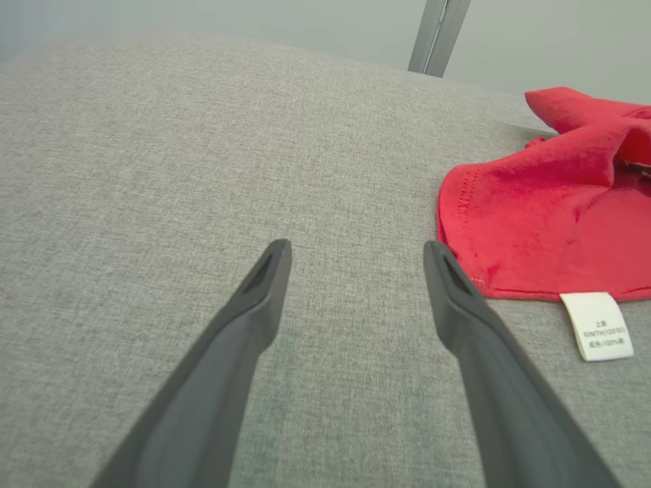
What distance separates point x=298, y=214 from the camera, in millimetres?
174 millimetres
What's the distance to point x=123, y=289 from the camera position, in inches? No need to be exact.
6 inches
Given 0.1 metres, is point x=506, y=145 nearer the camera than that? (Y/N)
N
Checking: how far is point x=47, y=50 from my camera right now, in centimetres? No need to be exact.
28 centimetres
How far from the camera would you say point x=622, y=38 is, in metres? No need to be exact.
0.53 metres
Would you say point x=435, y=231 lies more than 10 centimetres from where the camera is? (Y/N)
Y
